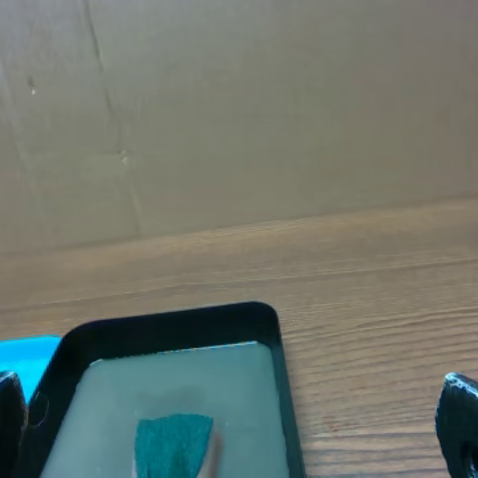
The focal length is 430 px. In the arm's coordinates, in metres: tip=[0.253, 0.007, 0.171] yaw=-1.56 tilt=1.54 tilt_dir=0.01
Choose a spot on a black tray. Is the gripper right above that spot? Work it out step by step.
Black tray: at (239, 323)
Spot straight below the gripper: below the image
Gap right in the image ≈ -0.014 m
Gap up in the image ≈ 0.236 m
Image right, in the arm's axes = (cos(yaw), sin(yaw)) = (cos(-1.56), sin(-1.56)) = (0.011, -1.000)
Image up, in the arm's axes = (-sin(yaw), cos(yaw)) = (1.000, 0.011)
Move = gap right · image right + gap up · image up = -0.014 · (0.011, -1.000) + 0.236 · (1.000, 0.011) = (0.236, 0.017) m
Goal = tip + move = (0.253, 0.007) + (0.236, 0.017) = (0.489, 0.024) m
Length of the move = √(0.236² + 0.017²) = 0.237 m
Lined up (within 0.02 m)? 0.237 ≥ 0.02, so no
